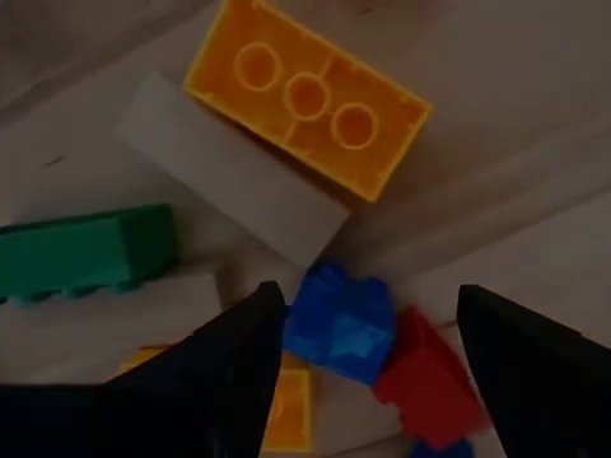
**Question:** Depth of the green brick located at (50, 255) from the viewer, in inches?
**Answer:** 5.1 inches

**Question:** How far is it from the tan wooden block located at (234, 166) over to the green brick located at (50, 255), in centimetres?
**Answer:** 6.1 centimetres

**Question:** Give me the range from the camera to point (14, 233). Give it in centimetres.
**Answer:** 13.0 centimetres

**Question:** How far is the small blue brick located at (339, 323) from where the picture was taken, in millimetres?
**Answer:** 119 millimetres

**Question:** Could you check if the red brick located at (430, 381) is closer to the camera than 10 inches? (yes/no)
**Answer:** yes

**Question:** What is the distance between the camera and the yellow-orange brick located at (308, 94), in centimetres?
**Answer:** 11.7 centimetres

